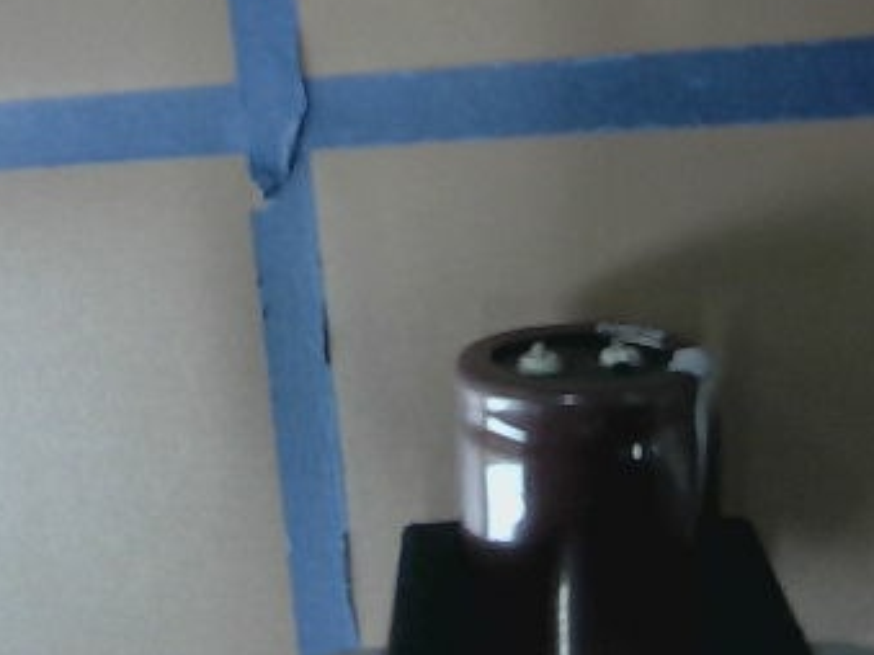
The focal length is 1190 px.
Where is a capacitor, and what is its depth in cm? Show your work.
Position in the image: (586, 424)
Opposite edges: (467, 553), (697, 553)
Span in the image = 697 - 467 = 230 px
True span ≈ 2.7 cm
Depth = focal length · true span / span in the image = 1190 · 2.7 / 230 = 14.0 cm
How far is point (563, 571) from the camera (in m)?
0.134
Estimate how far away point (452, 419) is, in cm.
16.5
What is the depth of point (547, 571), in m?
0.134
